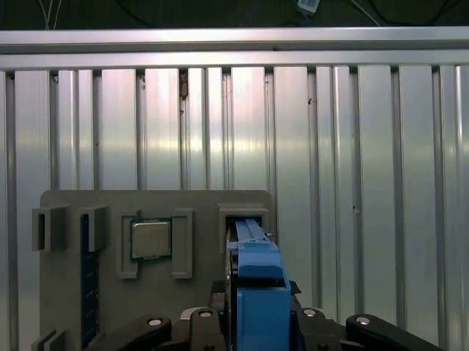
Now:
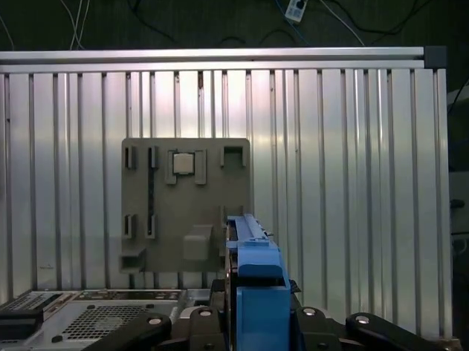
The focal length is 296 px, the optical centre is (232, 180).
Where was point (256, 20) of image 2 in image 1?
[262, 11]
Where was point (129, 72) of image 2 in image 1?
[56, 70]
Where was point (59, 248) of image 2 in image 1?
out of view
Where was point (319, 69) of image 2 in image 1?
[393, 65]
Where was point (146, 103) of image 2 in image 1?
[85, 126]
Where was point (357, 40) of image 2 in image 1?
hidden
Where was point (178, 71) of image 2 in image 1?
[143, 69]
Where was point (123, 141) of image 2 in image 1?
[42, 196]
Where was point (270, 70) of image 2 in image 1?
[308, 66]
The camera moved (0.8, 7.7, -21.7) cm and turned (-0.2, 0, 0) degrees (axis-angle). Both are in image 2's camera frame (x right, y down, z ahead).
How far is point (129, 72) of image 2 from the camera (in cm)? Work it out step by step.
In image 1: (56, 70)
Lens distortion: small
Without the rotation = (56, 70) rotated by (0.2, 0, 0) degrees = (56, 69)
Disparity in x = 56 - 129 = -73 px
Pixels from centre = 56 - 232 = -176 px
Depth = (focal length · move right - pixels from centre · move ahead) / disparity = (296 · 0.8 - (-176) · (-21.7)) / (-73) = (236.8 - 3819.2) / (-73) = -3582.4 / (-73) = 49.1 cm
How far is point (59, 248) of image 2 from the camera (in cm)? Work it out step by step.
In image 1: out of view, so can't triangulate
Depth ≈ 48.1 cm
